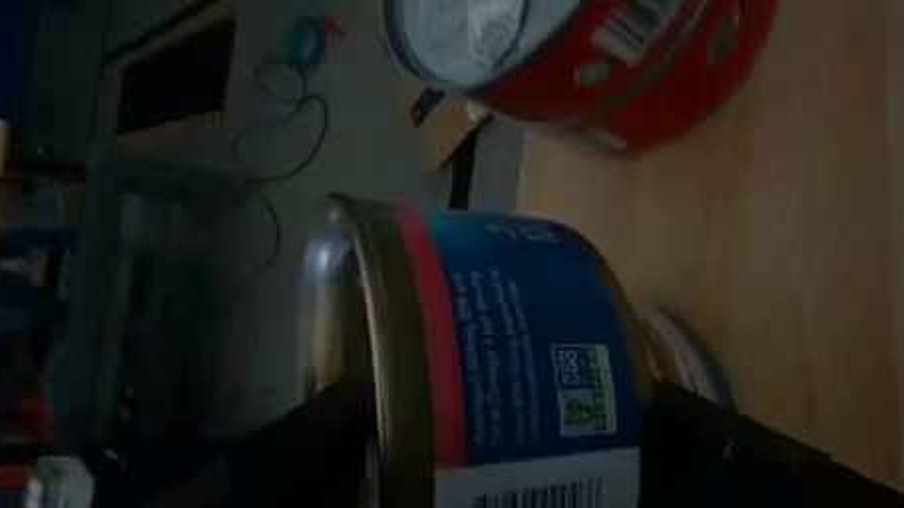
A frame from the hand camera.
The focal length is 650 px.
where's the red-labelled tins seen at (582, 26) from the tool tip, lateral vertical and depth
Report lengths in millimetres. A rough figure will do. Write numbers in words.
Right: sixteen millimetres / up: sixty-three millimetres / forward: fifty-one millimetres

please estimate depth for the blue-and-red labelled tin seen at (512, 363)
Report lengths in millimetres. A rough figure will do. Write numbers in words.
Eighty-six millimetres

Quick one: in the hand's frame, is the blue-and-red labelled tin up or down from the tool line, and how far? Report lengths in millimetres. A rough figure will do. Write numbers in words.
Up: eighteen millimetres

